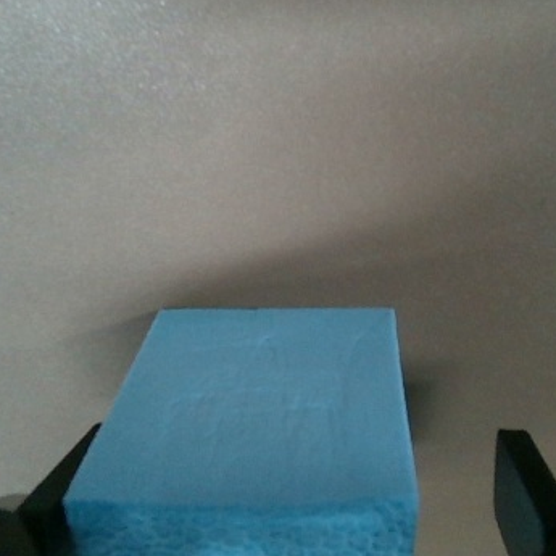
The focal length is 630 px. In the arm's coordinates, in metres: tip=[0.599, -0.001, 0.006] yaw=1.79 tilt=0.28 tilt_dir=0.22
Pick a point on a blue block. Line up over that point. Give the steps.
Blue block: pixel (258, 456)
Spot straight below the gripper: (313, 448)
Offset right in the picture ≈ -0.006 m
Offset up in the picture ≈ 0.040 m
Picture right, in the arm's axes = (cos(yaw), sin(yaw)) = (cos(1.79), sin(1.79)) = (-0.217, 0.976)
Picture up, in the arm's axes = (-sin(yaw), cos(yaw)) = (-0.976, -0.217)
Move = offset right · picture right + offset up · picture up = -0.006 · (-0.217, 0.976) + 0.040 · (-0.976, -0.217) = (-0.038, -0.015) m
Goal = tip + move = (0.599, -0.001) + (-0.038, -0.015) = (0.561, -0.016) m
Distance to move = √((-0.038)² + (-0.015)²) = 0.041 m
Lined up before the move (within 0.02 m)? 0.041 ≥ 0.02, so no
